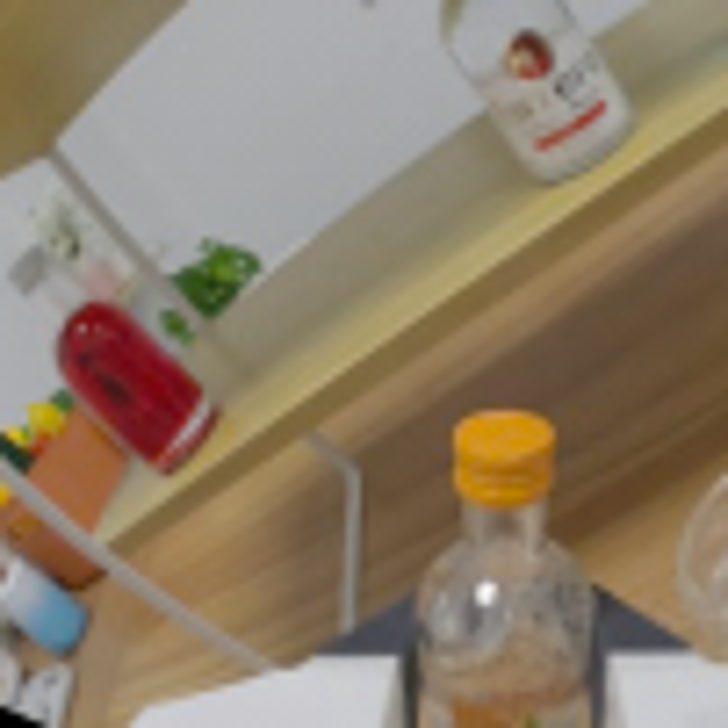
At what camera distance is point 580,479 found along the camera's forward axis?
12.27 inches

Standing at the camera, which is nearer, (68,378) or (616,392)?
(68,378)

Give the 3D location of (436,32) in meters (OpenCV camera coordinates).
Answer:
(0.189, -1.015, 1.740)

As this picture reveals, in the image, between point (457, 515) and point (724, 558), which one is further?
point (457, 515)

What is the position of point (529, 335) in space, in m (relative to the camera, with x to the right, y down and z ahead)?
(0.120, -0.020, 0.447)

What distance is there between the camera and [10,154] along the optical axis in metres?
0.295

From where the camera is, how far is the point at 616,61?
0.784ft

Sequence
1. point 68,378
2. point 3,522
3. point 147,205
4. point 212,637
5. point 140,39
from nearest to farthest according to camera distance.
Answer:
point 68,378, point 212,637, point 140,39, point 3,522, point 147,205

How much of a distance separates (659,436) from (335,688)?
0.254m

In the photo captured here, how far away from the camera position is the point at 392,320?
7.57 inches

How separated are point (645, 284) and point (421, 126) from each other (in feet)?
5.457

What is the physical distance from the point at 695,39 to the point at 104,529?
1.032ft

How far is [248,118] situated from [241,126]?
0.034 metres

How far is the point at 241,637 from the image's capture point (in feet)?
1.388

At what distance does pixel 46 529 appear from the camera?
0.667 m

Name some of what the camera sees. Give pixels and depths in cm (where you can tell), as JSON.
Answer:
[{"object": "orange cap", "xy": [508, 450]}, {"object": "red bottle", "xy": [140, 385], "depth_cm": 22.4}, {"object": "small bottle", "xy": [508, 645], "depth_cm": 9.8}, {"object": "round label", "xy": [529, 68], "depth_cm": 15.7}]

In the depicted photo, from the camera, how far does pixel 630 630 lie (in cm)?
9.8

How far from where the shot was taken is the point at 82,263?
4.721 feet
